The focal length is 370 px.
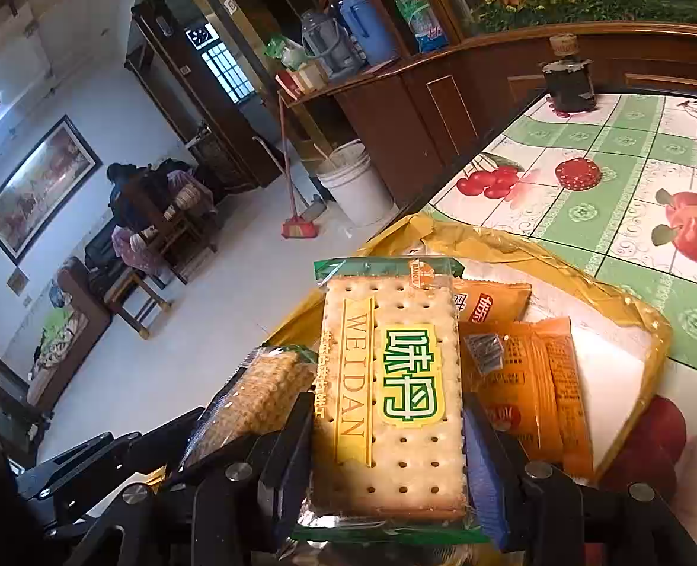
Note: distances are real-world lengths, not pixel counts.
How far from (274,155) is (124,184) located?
5.304 feet

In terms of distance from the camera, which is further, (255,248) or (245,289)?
(255,248)

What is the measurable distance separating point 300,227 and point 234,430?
2.12 m

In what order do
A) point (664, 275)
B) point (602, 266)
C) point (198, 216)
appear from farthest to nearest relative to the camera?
point (198, 216)
point (602, 266)
point (664, 275)

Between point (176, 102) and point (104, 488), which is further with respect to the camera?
point (176, 102)

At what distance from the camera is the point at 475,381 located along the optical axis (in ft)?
0.48

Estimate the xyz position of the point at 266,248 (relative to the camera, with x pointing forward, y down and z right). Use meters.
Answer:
(2.440, -0.236, -0.560)

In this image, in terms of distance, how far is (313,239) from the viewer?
7.051 ft

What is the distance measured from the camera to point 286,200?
2.93 meters

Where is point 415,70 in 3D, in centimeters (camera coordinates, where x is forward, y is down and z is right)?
(112.3, -75.7, 21.6)

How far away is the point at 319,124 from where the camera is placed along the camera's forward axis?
6.129 feet

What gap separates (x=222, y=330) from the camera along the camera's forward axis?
2001 millimetres

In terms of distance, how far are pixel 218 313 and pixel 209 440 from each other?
2.16 metres

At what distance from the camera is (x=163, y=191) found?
272.6 cm

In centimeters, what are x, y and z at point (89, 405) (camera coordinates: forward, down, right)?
(250.2, 101.6, -233.7)

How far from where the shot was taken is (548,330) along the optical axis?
16.6 centimetres

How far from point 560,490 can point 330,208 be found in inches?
92.14

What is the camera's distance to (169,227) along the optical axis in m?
2.79

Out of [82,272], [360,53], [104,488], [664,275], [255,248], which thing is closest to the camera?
[104,488]

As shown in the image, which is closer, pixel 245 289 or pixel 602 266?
pixel 602 266

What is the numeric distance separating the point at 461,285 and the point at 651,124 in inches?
11.48

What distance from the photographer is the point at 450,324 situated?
0.12 m

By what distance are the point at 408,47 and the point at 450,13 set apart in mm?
243
